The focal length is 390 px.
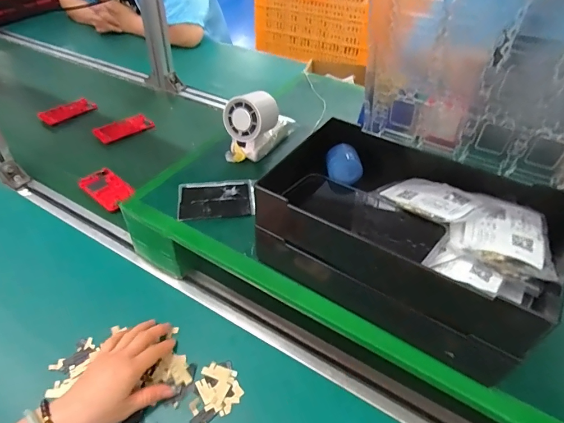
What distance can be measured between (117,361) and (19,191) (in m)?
0.441

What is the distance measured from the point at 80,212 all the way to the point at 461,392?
599mm

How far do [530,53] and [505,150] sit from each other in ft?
0.346

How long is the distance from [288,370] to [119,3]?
1.183 meters

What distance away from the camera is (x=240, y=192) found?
52.7 cm

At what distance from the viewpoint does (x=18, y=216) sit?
2.093ft

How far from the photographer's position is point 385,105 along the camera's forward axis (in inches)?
16.68

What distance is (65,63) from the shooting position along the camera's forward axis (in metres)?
1.078

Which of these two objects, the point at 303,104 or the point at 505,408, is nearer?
the point at 505,408

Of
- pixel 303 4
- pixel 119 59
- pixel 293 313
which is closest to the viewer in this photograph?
pixel 293 313

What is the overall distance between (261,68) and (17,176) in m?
0.779

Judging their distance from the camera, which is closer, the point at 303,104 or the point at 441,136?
the point at 441,136

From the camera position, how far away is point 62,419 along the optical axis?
359 millimetres

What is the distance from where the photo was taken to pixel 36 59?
111.4cm

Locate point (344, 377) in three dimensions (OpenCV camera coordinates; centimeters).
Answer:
(7.1, 19.3, 46.0)

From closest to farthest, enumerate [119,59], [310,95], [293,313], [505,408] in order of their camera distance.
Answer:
[505,408], [293,313], [310,95], [119,59]

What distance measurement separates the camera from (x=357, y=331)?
403mm

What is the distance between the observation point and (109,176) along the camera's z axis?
69.3 cm

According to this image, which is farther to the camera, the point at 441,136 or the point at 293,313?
the point at 293,313

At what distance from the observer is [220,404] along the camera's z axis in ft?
1.414

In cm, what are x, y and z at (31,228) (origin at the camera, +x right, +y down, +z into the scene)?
(-42.8, 2.9, 63.2)

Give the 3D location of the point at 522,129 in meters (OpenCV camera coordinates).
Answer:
(0.212, -0.073, 0.366)

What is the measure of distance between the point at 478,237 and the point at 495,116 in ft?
0.359
